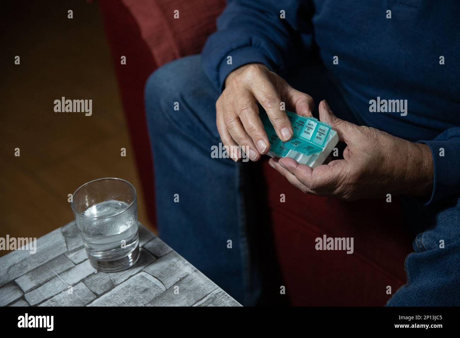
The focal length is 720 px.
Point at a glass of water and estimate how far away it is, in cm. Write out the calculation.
Location: (108, 223)
Endpoints: (99, 179), (117, 271)
Apparent size = sqrt((117 - 99)^2 + (271 - 179)^2) = 94 px
Real size ≈ 10.4 cm
Distance from the camera = focal length * real size / apparent size = 720 * 10.4 / 94 = 79.7 cm
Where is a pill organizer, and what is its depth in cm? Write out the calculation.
Location: (303, 140)
Endpoints: (266, 133), (335, 145)
Apparent size = sqrt((335 - 266)^2 + (145 - 133)^2) = 70 px
Real size ≈ 7.9 cm
Distance from the camera = focal length * real size / apparent size = 720 * 7.9 / 70 = 81.3 cm
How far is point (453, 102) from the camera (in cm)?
90.6
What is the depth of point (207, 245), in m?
1.096
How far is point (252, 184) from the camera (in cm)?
104.9
